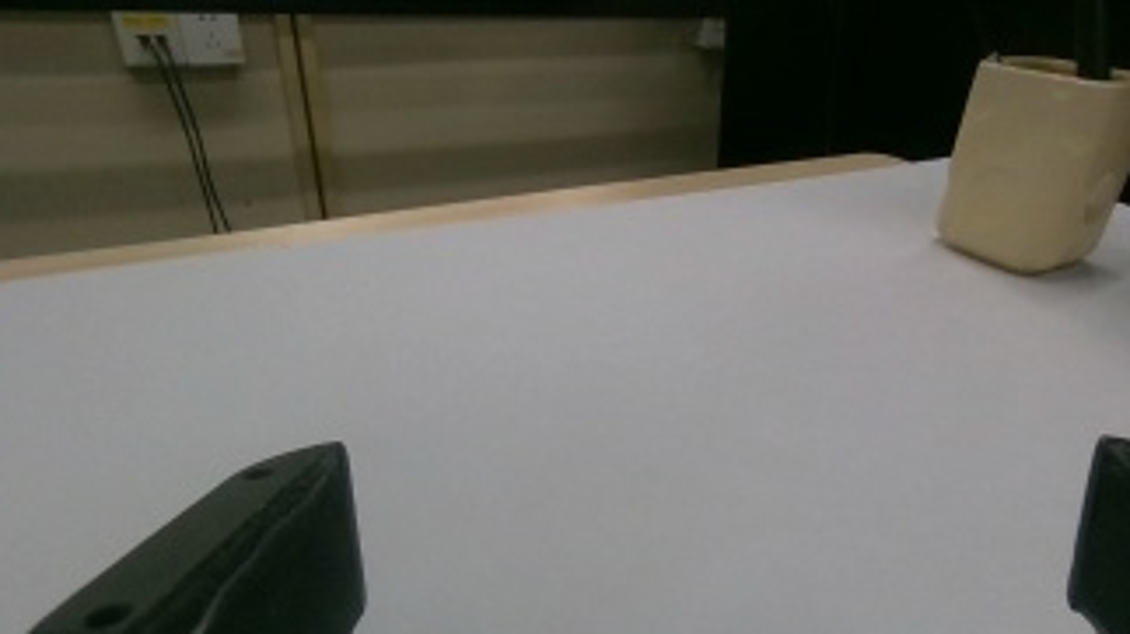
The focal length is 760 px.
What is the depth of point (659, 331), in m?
0.361
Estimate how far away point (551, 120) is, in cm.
167.9
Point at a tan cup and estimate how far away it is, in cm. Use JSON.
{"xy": [1054, 124], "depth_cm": 40.9}
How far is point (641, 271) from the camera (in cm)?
42.3
